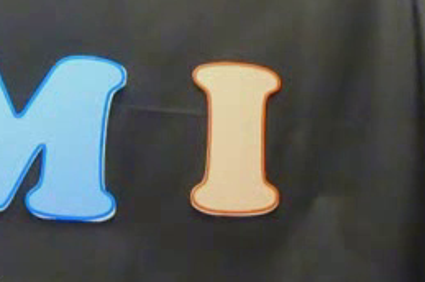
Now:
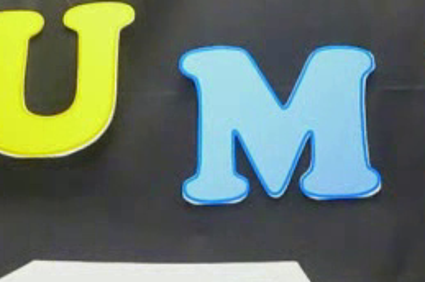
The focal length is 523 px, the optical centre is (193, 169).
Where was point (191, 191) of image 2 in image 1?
out of view
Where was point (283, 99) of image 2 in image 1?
[18, 107]
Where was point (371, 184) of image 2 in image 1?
[104, 208]
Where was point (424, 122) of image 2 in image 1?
[173, 147]
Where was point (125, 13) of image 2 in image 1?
out of view
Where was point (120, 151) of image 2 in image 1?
out of view
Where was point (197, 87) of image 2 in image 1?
out of view
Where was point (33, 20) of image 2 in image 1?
out of view
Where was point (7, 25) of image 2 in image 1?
out of view
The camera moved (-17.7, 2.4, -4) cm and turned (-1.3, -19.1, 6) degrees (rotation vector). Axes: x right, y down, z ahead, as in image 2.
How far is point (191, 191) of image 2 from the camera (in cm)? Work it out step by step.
Match in image 1: out of view, so can't triangulate
Depth by eye ≈ 88.5 cm
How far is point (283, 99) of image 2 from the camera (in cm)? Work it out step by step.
Match in image 1: (18, 107)
Lens distortion: too large to triangulate
Depth by eye ≈ 89.9 cm
